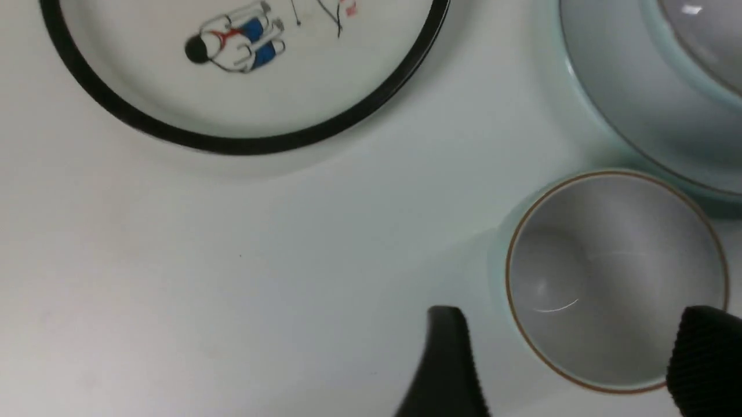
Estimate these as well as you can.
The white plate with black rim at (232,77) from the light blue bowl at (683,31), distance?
21.4 centimetres
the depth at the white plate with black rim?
24.5 centimetres
